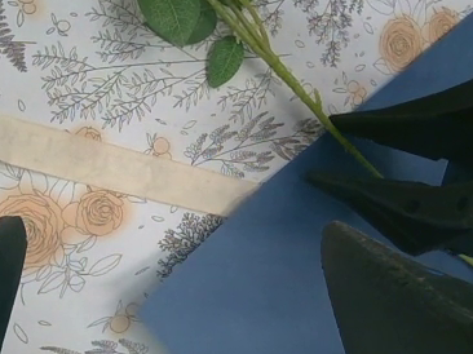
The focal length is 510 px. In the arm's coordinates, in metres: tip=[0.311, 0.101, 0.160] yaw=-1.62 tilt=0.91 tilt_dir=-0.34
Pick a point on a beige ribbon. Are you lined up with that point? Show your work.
Beige ribbon: at (18, 142)
Spot straight below the gripper: (84, 196)
Error right in the image ≈ -0.035 m
Error up in the image ≈ 0.029 m
Image right, in the arm's axes = (cos(yaw), sin(yaw)) = (cos(-1.62), sin(-1.62)) = (-0.049, -0.999)
Image up, in the arm's axes = (-sin(yaw), cos(yaw)) = (0.999, -0.049)
Move = error right × image right + error up × image up = -0.035 × (-0.049, -0.999) + 0.029 × (0.999, -0.049) = (0.031, 0.034) m
Target = tip + move = (0.311, 0.101) + (0.031, 0.034) = (0.342, 0.135) m
Length of the move = √(0.031² + 0.034²) = 0.046 m
Lined up (within 0.02 m)? 0.046 ≥ 0.02, so no
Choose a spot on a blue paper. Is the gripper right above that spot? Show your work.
Blue paper: at (259, 343)
Spot straight below the gripper: (84, 196)
Error right in the image ≈ 0.101 m
Error up in the image ≈ -0.088 m
Image right, in the arm's axes = (cos(yaw), sin(yaw)) = (cos(-1.62), sin(-1.62)) = (-0.049, -0.999)
Image up, in the arm's axes = (-sin(yaw), cos(yaw)) = (0.999, -0.049)
Move = error right × image right + error up × image up = 0.101 × (-0.049, -0.999) + (-0.088) × (0.999, -0.049) = (-0.093, -0.097) m
Target = tip + move = (0.311, 0.101) + (-0.093, -0.097) = (0.218, 0.004) m
Length of the move = √((-0.093)² + (-0.097)²) = 0.134 m
Lined up (within 0.02 m)? 0.134 ≥ 0.02, so no
